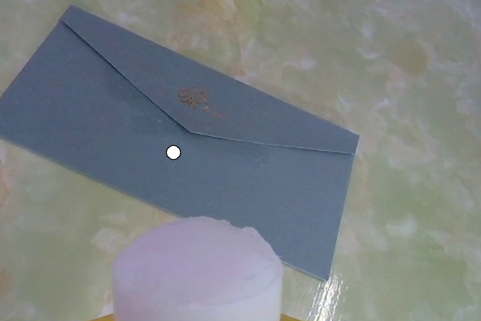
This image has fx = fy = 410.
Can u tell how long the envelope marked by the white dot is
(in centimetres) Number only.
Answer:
22.0
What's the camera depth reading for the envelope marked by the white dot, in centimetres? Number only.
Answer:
24.8
